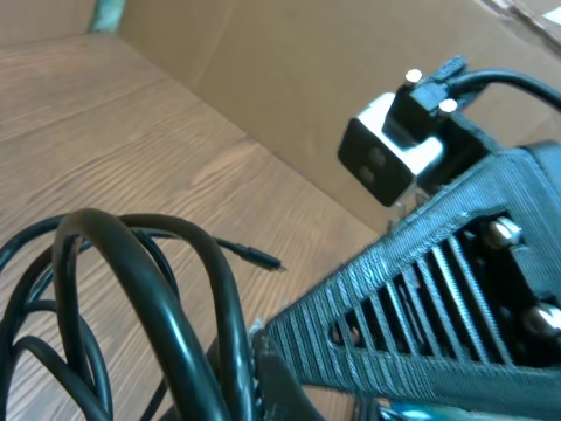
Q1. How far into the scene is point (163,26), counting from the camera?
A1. 75.9 cm

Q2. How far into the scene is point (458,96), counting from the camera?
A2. 16.8 cm

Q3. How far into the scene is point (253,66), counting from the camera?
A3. 74.3 cm

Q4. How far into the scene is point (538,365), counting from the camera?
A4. 8.9 cm

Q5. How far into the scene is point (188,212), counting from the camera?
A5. 56.8 cm

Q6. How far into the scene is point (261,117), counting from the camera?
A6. 78.9 cm

